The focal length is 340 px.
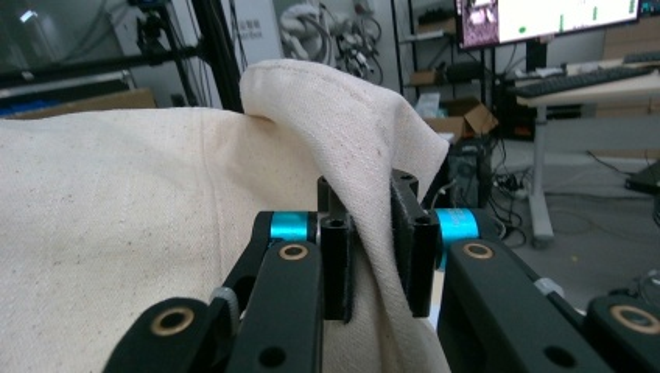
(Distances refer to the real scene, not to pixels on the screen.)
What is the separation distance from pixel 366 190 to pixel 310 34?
3.09m

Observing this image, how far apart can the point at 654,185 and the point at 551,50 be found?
1.33 meters

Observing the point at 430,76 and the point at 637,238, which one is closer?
the point at 637,238

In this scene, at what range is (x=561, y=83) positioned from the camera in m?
1.16

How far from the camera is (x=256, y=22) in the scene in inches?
88.61

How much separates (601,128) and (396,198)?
6.077 ft

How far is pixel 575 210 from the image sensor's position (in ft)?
5.42

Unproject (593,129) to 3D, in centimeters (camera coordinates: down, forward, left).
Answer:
(-25.3, 150.5, -118.3)

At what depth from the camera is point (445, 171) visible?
1657mm

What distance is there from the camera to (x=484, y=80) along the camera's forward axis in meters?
2.71

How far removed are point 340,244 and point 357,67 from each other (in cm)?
307.4

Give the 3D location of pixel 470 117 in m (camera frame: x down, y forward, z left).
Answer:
(-0.495, 2.429, -1.012)

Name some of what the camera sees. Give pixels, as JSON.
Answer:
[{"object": "hat", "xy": [140, 216]}]

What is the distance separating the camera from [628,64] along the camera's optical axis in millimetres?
1263

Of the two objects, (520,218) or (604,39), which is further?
(604,39)

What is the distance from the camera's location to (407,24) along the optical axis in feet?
10.27

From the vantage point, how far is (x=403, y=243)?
8.6 centimetres
